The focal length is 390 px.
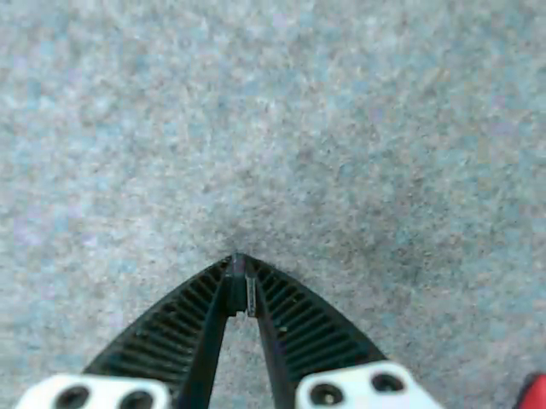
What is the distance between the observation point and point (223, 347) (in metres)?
0.13

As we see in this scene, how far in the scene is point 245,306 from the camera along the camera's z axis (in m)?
0.11

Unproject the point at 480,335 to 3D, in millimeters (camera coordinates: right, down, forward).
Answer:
(72, 45, 129)

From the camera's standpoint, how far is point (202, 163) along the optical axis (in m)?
0.11

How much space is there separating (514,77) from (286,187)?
0.07 metres

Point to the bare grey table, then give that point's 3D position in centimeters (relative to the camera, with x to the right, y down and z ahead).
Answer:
(341, 129), at (2.1, -2.0, 10.7)

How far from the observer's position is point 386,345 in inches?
5.11

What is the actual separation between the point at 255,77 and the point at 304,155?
2.5 cm

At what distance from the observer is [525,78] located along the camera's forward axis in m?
0.10

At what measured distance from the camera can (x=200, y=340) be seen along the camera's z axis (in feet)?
0.29

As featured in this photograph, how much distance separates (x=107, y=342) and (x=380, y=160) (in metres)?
0.10

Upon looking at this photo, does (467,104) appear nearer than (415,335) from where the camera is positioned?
Yes

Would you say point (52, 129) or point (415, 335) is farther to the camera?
point (415, 335)

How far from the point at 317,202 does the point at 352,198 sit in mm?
10

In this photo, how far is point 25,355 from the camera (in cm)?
12.7

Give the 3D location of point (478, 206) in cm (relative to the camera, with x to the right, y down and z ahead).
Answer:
(6.3, 0.2, 11.5)

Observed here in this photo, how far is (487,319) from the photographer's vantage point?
0.418 ft
